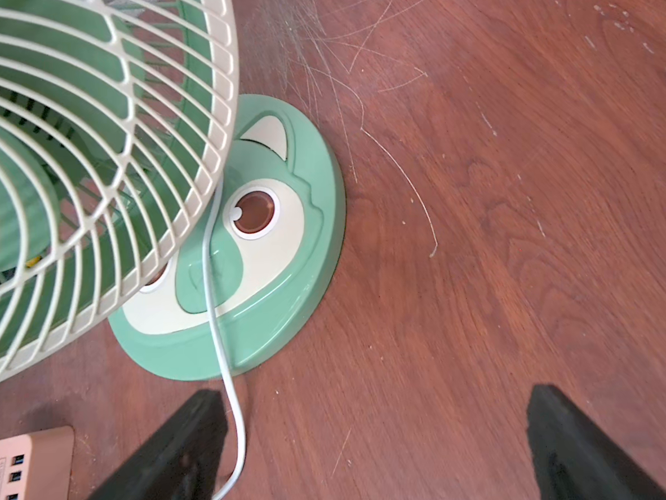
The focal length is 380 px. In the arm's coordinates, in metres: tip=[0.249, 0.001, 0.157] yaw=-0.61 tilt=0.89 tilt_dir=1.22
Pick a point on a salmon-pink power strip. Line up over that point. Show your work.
Salmon-pink power strip: at (21, 495)
Where the gripper would land: (458, 383)
Gap right in the picture ≈ -0.303 m
Gap up in the picture ≈ -0.070 m
Picture right, in the arm's axes = (cos(yaw), sin(yaw)) = (cos(-0.61), sin(-0.61)) = (0.820, -0.573)
Picture up, in the arm's axes = (-sin(yaw), cos(yaw)) = (0.573, 0.820)
Move = gap right × picture right + gap up × picture up = -0.303 × (0.820, -0.573) + (-0.070) × (0.573, 0.820) = (-0.289, 0.116) m
Goal = tip + move = (0.249, 0.001) + (-0.289, 0.116) = (-0.040, 0.117) m
Distance to move = √((-0.289)² + 0.116²) = 0.311 m
Already lined up (within 0.02 m)? 0.311 ≥ 0.02, so no
